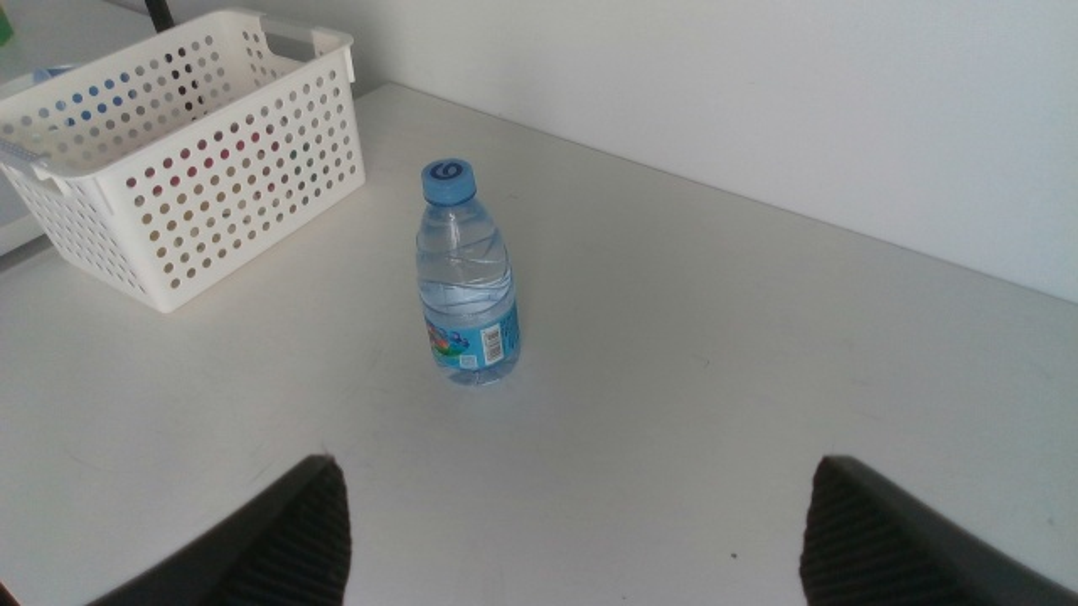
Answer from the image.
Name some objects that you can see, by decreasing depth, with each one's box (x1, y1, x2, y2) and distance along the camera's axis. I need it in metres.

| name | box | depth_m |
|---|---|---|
| white plastic basket | [0, 10, 366, 313] | 0.550 |
| clear plastic water bottle | [416, 158, 520, 385] | 0.479 |

